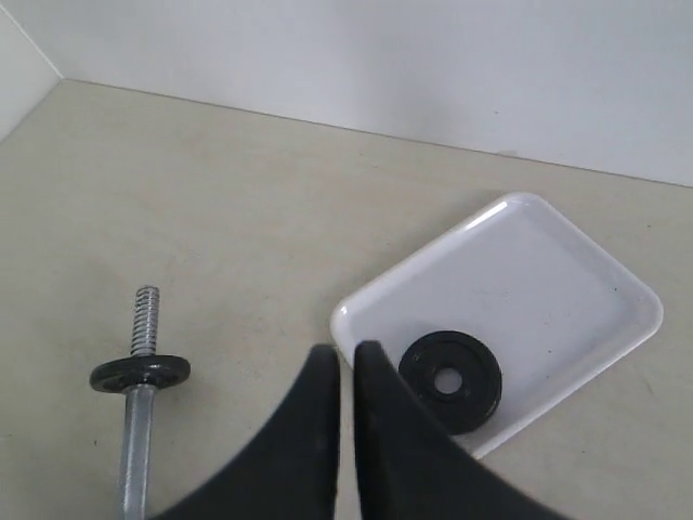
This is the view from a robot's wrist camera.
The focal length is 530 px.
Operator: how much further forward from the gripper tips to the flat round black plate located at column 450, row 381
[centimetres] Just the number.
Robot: 31.4
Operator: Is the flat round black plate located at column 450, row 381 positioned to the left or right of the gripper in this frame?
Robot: right
